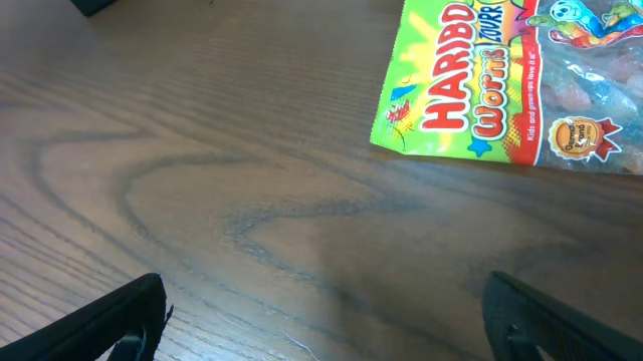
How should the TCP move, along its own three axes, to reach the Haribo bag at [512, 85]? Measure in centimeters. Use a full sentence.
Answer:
Getting the fingertips onto the Haribo bag at [512, 85] requires moving 11.1 cm to the right, 4.3 cm up and 12.0 cm forward.
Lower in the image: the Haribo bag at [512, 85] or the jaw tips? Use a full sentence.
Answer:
In the image, the jaw tips appear lower than the Haribo bag at [512, 85].
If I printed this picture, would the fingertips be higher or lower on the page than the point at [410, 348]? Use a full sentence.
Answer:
The fingertips are higher in the picture.
